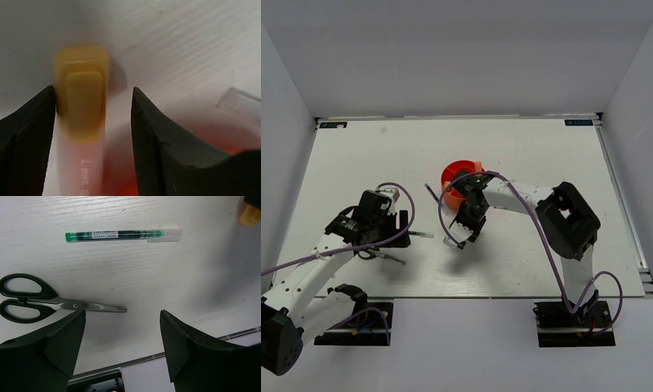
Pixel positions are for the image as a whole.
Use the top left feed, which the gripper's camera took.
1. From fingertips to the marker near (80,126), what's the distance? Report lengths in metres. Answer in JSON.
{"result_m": 0.017}
